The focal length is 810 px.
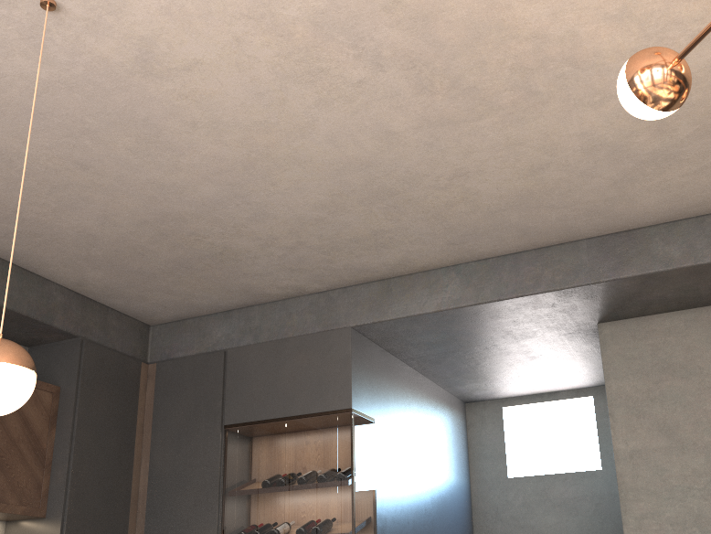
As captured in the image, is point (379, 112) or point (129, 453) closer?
point (379, 112)

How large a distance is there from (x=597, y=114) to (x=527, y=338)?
2335mm

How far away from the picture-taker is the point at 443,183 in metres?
4.29

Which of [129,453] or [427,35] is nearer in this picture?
[427,35]

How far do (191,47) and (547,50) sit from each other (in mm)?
1430

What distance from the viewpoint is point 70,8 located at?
307 centimetres

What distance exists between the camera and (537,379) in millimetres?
6723

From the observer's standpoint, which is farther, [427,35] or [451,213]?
[451,213]

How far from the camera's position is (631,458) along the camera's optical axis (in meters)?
5.04

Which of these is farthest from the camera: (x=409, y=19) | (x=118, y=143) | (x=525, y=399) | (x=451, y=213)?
(x=525, y=399)

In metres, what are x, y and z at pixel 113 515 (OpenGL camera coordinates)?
(-1.65, -1.69, -5.43)

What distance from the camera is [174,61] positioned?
3.36 m

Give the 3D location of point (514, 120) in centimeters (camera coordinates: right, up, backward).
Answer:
(74, 67, -376)

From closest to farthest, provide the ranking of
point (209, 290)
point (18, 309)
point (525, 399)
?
1. point (18, 309)
2. point (209, 290)
3. point (525, 399)

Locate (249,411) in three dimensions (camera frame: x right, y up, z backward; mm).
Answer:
(-738, -998, -5554)

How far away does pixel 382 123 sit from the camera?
3779mm

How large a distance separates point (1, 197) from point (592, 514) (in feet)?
16.6

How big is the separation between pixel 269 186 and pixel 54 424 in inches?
93.5

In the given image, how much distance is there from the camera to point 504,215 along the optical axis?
4.63 m

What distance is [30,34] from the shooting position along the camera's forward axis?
3.20m

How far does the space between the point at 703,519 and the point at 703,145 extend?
89.3 inches

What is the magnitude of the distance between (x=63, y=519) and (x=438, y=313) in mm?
2726

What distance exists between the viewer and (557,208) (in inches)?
179
